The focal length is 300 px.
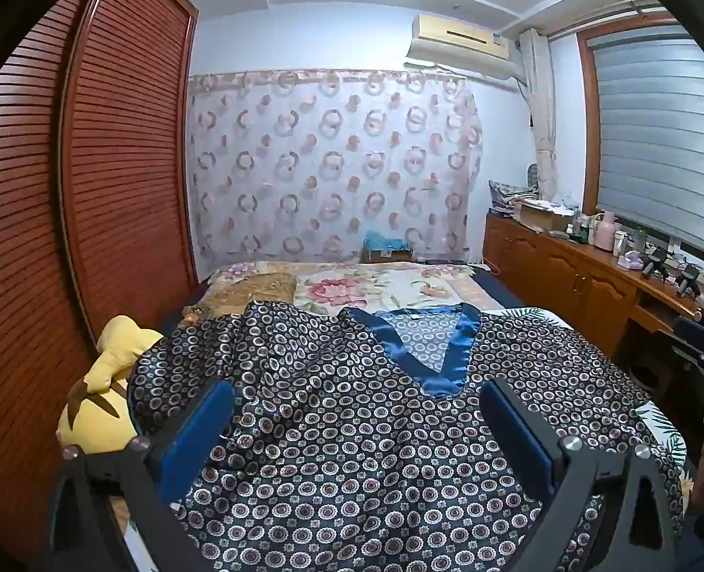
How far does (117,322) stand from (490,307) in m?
1.335

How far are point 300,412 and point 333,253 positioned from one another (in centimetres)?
198.7

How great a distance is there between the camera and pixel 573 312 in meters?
1.335

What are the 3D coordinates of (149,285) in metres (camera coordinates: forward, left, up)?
(0.906, 0.757, 0.007)

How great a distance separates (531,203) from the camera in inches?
66.84

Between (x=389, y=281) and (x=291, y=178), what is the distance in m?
1.183

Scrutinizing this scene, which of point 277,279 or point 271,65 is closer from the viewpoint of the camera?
point 277,279

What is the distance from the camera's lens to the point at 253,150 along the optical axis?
194.6cm

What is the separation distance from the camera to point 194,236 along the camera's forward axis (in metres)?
2.133

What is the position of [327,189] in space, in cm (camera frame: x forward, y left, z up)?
(208.6, 18.3, 71.3)

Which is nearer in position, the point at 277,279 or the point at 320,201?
the point at 277,279

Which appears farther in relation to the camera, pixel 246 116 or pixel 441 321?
pixel 246 116

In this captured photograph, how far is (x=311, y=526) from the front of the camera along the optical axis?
0.182m

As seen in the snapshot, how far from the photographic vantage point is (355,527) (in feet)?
0.595

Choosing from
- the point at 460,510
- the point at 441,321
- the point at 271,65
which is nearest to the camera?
the point at 460,510

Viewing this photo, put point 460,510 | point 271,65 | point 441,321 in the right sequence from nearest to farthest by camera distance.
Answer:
point 460,510 < point 441,321 < point 271,65

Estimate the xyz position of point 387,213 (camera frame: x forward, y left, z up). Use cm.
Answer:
(216.8, -26.5, 55.0)

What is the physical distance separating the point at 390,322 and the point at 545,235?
166.4cm

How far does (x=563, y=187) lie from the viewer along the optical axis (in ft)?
5.656

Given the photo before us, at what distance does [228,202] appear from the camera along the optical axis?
2.062m

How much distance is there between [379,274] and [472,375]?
44.99 inches

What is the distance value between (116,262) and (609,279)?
2.073 m

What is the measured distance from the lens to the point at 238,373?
30.3 cm
